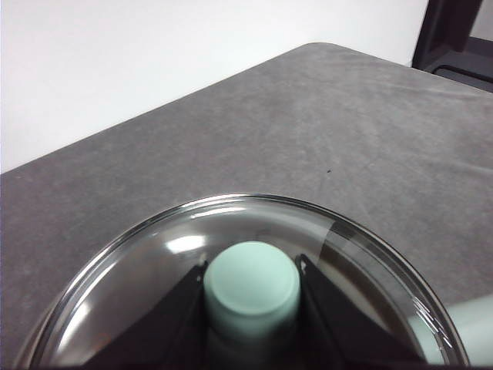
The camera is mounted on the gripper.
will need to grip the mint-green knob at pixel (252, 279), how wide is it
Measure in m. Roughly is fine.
about 0.03 meters
